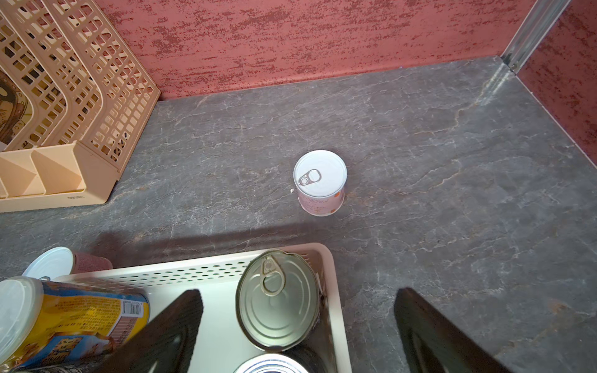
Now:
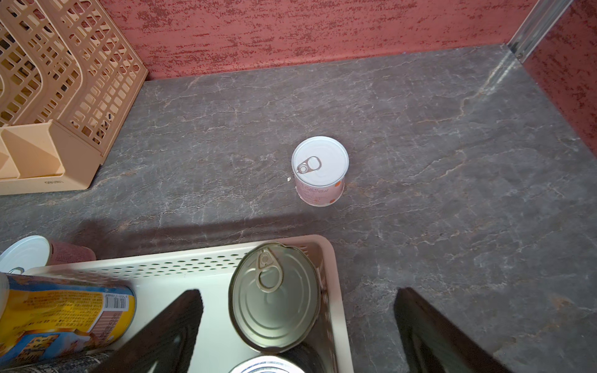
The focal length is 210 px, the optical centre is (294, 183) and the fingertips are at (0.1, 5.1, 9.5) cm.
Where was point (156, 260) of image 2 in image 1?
[169, 268]
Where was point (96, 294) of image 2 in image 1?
[114, 301]
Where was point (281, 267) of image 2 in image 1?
[283, 272]
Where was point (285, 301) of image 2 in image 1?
[287, 304]
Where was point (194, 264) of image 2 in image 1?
[203, 272]
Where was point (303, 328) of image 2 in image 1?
[303, 328]
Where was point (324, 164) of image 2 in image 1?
[323, 176]
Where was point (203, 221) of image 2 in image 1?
[211, 231]
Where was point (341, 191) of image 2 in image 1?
[341, 201]
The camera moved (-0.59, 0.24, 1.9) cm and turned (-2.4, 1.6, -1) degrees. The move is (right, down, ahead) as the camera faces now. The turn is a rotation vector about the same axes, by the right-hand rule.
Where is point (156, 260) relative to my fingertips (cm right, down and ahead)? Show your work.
Match in image 1: (169, 268)
Lens distortion: small
With the camera's turn undone = (169, 268) rotated by (2.4, -1.6, 1) degrees = (162, 257)
Shift in x = 162 - 156 = 6 px, too small to triangulate
Estimated depth ≈ 21.7 cm
Right of the camera ≈ -14.3 cm
Down from the camera ≈ 7.5 cm
Offset = (right, down, depth) - fingertips = (-14.3, 7.5, 21.7) - (0.1, 5.1, 9.5) = (-14.4, 2.4, 12.2) cm
Would the fingertips close on that exact spot? no
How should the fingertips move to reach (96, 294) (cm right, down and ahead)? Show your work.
Match in image 1: (114, 301)
Lens distortion: small
With the camera's turn undone = (114, 301) rotated by (2.4, -1.6, 1) degrees = (106, 289)
Shift in x = 106 - 96 = 10 px
Pixels from centre = 106 - 294 = -188 px
Depth = (focal length × move right - pixels from centre × move ahead) / shift = (210 × (-0.59) - (-188) × 1.9) / 10 = (-123.9 - (-357.2)) / 10 = 233.3 / 10 = 23.3 cm
Right of the camera ≈ -22.1 cm
Down from the camera ≈ 11.7 cm
Offset = (right, down, depth) - fingertips = (-22.1, 11.7, 23.3) - (0.1, 5.1, 9.5) = (-22.2, 6.6, 13.8) cm
Would the fingertips close on that exact spot? no
